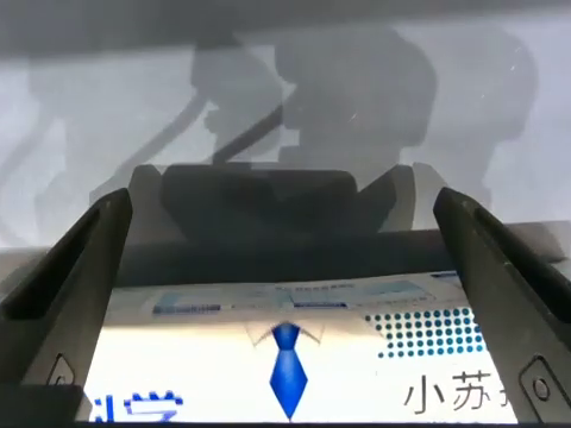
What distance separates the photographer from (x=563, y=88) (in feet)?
0.577

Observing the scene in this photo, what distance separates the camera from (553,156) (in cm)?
17.6

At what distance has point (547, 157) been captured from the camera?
176 mm

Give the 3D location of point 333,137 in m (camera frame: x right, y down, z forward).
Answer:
(0.020, -0.032, 0.166)

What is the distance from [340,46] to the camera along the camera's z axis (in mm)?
165

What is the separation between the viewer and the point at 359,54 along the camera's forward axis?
0.546 feet

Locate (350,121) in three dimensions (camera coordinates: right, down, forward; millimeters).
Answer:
(27, -38, 167)

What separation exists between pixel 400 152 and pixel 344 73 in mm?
41

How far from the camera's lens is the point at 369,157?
16.7cm

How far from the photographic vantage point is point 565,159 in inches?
6.95

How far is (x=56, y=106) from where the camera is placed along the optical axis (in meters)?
0.153

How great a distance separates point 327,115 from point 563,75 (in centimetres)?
10.1

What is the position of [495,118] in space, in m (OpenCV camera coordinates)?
(0.088, -0.040, 0.173)

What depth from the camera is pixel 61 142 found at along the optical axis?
0.154 m
